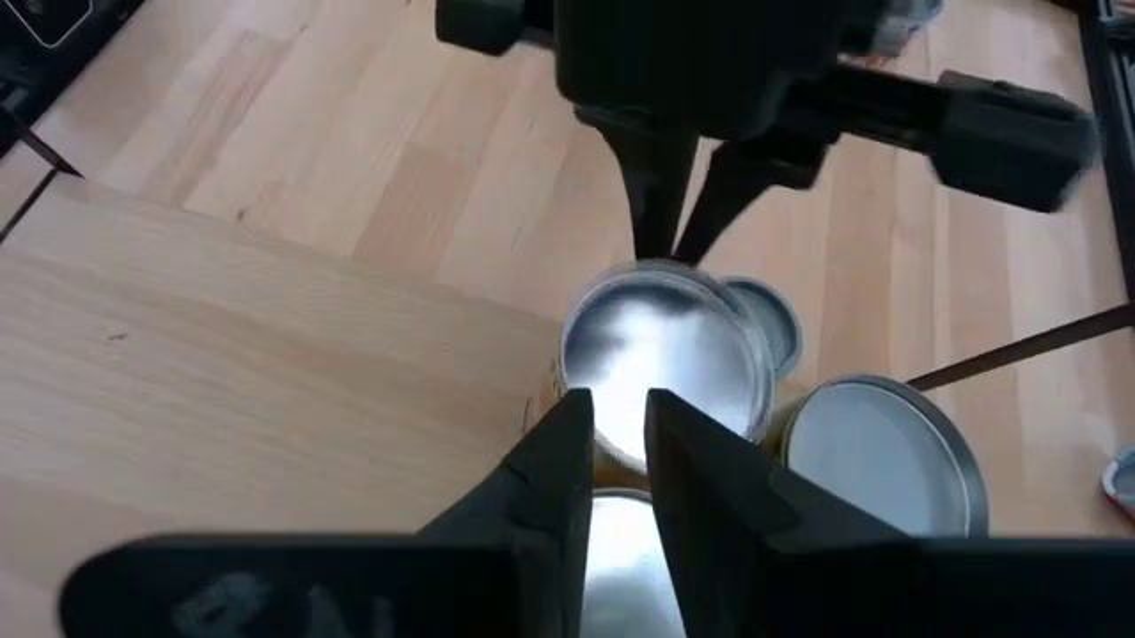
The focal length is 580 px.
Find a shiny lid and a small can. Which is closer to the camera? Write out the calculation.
Shiny lid: at (625, 543), depth ≈ 15.1 cm
Small can: at (861, 436), depth ≈ 18.3 cm
Depths: 15.1 < 18.3
Closer to the camera: shiny lid
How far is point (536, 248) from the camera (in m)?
0.34
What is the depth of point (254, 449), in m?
0.23
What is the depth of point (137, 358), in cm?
23.6
